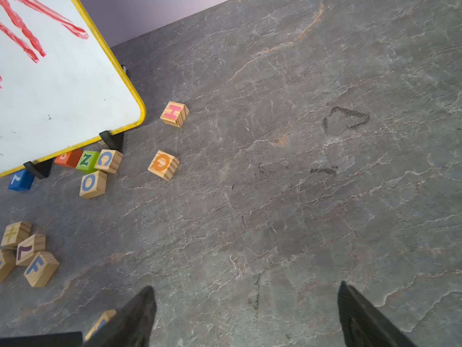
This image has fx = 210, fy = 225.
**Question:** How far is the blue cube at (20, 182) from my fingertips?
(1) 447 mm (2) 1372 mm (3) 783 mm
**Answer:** 1

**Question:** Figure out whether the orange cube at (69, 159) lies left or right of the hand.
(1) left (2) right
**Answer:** 1

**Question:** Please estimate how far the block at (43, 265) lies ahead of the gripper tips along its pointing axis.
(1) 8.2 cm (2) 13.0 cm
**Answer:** 2

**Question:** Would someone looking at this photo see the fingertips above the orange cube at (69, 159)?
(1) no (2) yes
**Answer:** 1

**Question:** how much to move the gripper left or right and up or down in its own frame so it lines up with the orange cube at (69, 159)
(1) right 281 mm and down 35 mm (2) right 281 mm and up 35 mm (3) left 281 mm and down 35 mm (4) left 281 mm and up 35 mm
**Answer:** 3

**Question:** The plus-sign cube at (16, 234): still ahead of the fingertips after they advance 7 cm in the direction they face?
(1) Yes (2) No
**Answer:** 1

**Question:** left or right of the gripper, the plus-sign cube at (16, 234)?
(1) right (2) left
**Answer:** 2

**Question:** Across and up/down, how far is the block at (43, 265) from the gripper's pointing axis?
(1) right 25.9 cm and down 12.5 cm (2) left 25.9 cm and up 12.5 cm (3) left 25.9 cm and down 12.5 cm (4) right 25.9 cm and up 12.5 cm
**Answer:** 3

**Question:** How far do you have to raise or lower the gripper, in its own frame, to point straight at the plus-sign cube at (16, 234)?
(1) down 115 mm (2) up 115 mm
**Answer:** 1

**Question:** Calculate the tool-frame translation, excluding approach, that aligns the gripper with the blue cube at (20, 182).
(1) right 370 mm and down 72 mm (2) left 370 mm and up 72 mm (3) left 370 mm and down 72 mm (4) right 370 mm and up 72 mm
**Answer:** 3

